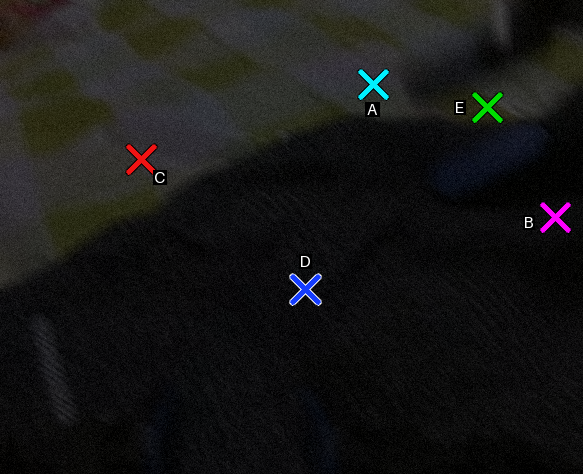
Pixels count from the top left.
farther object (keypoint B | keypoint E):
keypoint E
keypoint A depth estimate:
31.0cm
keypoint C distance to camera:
26.7cm
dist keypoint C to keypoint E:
20.1cm
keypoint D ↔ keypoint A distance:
18.4cm
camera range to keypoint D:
16.9cm
